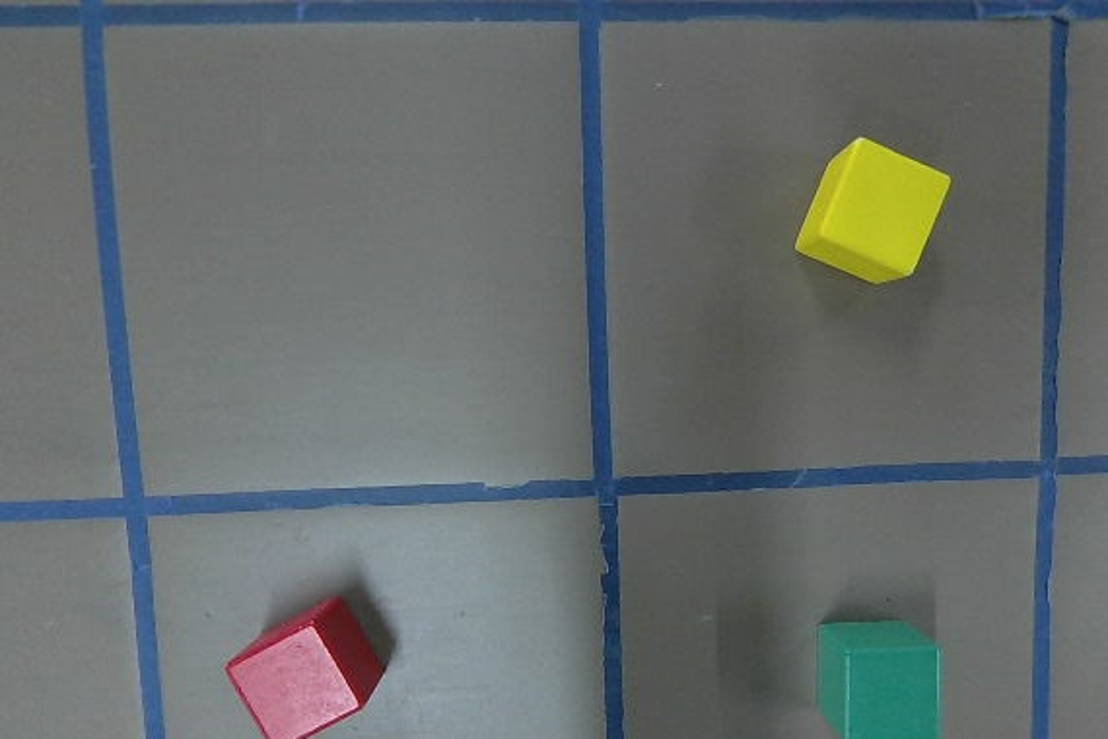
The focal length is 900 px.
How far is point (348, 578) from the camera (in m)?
0.468
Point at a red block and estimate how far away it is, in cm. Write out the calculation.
Location: (308, 671)
Edge pixels: (247, 709), (366, 639)
Size in the image = sqrt((366 - 247)^2 + (709 - 639)^2) = 138 px
Actual size ≈ 6.4 cm
Distance from the camera = focal length * actual size / size in the image = 900 * 6.4 / 138 = 41.7 cm
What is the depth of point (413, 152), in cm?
44.7
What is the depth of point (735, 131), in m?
0.458
